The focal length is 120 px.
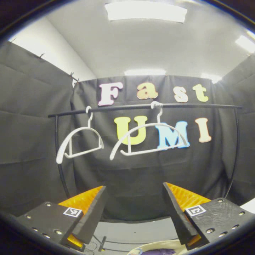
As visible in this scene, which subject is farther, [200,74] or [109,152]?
[200,74]

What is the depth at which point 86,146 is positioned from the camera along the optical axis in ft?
3.520

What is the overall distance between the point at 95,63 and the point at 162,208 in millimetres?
3405

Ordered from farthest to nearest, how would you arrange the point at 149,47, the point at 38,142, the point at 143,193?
the point at 149,47
the point at 143,193
the point at 38,142

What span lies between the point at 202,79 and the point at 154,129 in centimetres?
104.6

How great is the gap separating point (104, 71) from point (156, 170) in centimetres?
303.2

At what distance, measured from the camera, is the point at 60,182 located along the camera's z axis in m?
0.788

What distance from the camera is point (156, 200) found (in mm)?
942

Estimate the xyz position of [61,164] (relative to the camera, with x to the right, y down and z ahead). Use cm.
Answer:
(-60.7, 38.0, 86.7)

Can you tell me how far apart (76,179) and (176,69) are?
135.28 inches

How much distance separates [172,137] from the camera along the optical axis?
1064mm

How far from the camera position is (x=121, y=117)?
45.58 inches

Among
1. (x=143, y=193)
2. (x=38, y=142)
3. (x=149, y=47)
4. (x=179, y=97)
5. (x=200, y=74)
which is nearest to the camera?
(x=38, y=142)

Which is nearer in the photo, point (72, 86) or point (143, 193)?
point (143, 193)

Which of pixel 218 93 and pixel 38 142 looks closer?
pixel 38 142

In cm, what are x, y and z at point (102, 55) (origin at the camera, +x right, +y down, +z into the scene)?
(-56.8, -182.7, 200.6)

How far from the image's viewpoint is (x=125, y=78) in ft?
4.151

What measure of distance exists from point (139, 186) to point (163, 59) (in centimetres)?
287.7

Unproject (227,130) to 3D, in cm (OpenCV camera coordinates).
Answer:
(107.9, 3.2, 86.8)

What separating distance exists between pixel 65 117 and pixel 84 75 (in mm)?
1666

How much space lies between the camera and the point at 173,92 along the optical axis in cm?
115.8

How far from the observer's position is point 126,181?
0.975 metres

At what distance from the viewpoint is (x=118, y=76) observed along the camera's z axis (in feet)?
4.186
